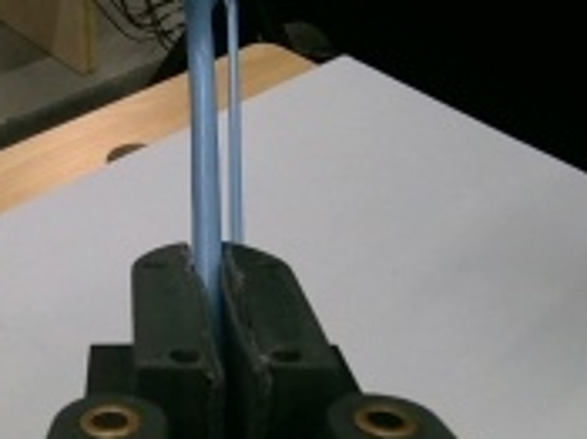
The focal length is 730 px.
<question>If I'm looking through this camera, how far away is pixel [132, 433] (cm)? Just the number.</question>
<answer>6.8</answer>
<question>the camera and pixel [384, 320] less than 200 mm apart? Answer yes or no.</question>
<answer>No</answer>
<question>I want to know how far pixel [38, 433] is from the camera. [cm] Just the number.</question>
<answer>37.5</answer>
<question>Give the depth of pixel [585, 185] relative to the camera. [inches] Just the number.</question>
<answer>24.4</answer>
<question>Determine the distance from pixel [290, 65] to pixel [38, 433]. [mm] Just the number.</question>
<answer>480</answer>
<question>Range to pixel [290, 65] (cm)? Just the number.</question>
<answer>74.9</answer>
